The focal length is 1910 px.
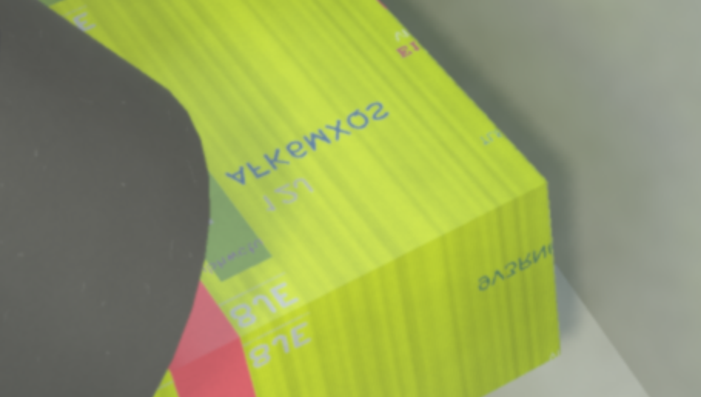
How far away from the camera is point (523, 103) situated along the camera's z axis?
0.472m

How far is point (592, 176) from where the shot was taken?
45.2cm

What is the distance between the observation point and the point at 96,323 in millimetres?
304

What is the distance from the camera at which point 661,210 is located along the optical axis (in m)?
0.424

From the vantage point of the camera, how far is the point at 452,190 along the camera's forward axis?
0.399 m

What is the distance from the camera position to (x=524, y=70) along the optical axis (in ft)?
1.514

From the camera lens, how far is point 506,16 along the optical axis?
457 millimetres
